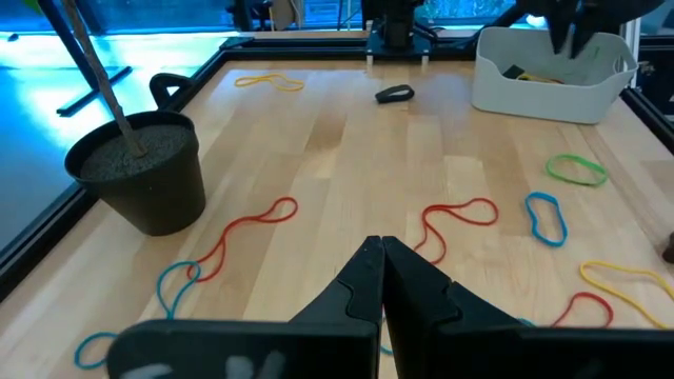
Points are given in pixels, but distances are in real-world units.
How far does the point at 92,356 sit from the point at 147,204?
0.14m

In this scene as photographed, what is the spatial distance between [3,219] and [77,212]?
1861 mm

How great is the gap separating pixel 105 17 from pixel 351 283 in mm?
4500

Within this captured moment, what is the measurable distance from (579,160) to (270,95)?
480mm

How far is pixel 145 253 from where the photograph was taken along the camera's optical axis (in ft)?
1.18

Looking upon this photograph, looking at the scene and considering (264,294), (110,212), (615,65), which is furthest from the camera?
(615,65)

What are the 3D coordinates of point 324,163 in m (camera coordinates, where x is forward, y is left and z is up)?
(0.450, 0.020, 0.039)

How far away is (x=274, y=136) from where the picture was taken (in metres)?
0.51

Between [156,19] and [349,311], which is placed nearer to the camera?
[349,311]

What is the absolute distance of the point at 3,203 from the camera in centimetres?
175.7

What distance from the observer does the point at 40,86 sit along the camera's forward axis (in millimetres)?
2784

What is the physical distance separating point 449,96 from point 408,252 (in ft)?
1.73

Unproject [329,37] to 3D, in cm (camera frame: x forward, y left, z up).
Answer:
(75.4, 2.4, 34.6)

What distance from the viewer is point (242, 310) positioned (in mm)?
306

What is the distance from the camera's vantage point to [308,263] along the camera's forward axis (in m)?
0.34

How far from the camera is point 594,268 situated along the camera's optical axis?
1.027 feet

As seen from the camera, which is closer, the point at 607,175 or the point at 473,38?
the point at 607,175

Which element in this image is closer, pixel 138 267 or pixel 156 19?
pixel 138 267

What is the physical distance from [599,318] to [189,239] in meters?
0.39

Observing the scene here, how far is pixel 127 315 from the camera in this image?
0.31 metres

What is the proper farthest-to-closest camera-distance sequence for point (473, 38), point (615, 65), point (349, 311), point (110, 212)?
1. point (473, 38)
2. point (615, 65)
3. point (110, 212)
4. point (349, 311)

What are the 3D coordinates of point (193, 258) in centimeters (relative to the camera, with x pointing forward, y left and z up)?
(35.1, 15.2, -6.7)

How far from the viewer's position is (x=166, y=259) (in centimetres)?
35.1
